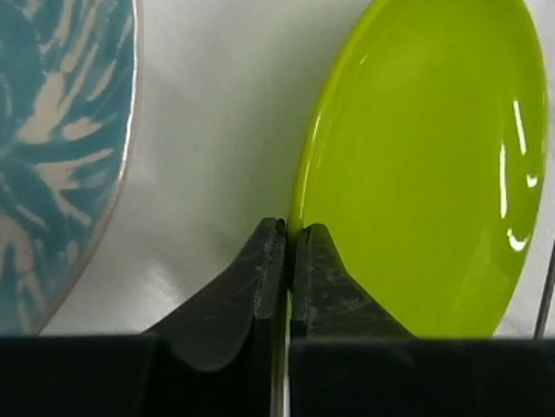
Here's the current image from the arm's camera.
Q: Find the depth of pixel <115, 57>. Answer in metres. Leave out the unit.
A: 0.140
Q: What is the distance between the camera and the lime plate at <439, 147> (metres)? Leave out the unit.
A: 0.204
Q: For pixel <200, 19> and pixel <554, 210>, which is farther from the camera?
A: pixel <554, 210>
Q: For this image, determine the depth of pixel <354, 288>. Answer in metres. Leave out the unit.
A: 0.101
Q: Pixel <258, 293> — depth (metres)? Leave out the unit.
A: 0.101
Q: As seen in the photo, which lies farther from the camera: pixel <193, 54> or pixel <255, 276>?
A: pixel <193, 54>
